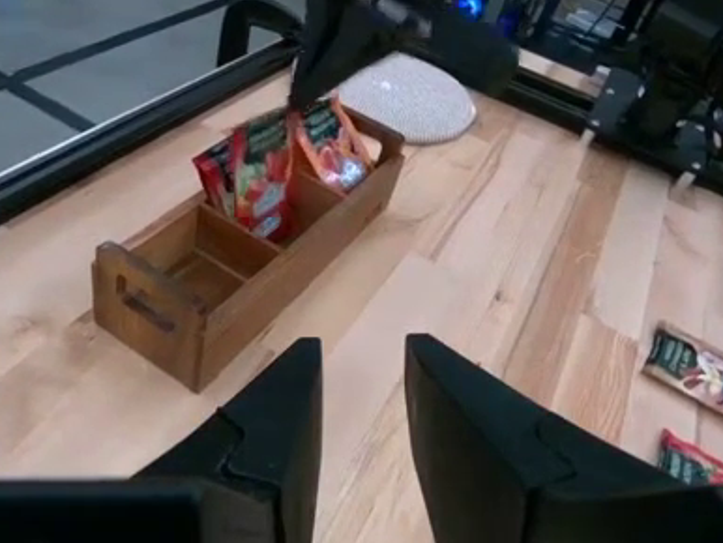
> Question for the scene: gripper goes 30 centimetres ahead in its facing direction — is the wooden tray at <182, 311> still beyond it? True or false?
false
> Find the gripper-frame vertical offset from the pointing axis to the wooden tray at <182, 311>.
7.1 centimetres down
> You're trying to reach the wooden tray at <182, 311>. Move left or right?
left
